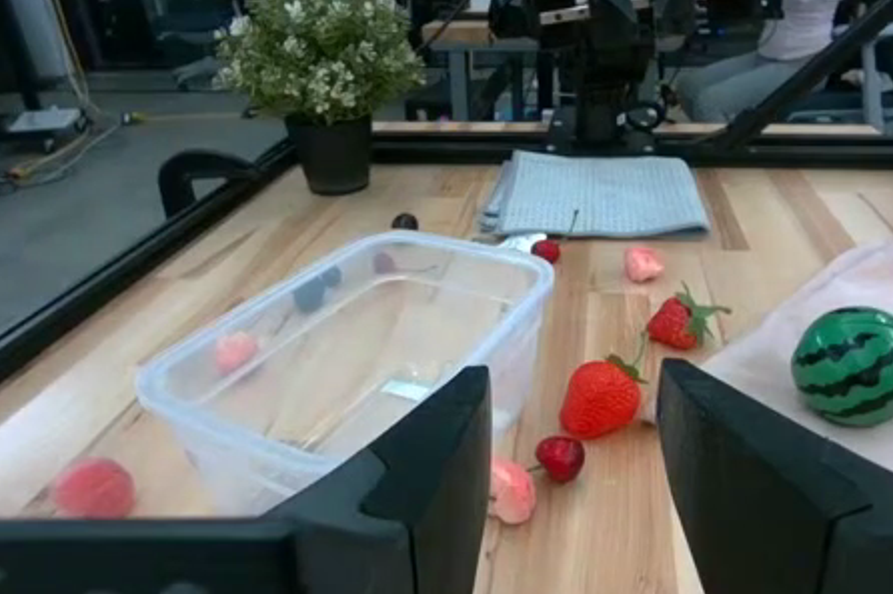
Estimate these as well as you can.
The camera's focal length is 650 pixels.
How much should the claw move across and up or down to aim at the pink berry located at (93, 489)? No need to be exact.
20 centimetres left, then 13 centimetres down
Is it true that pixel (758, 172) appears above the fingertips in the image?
yes
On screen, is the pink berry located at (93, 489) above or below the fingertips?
below
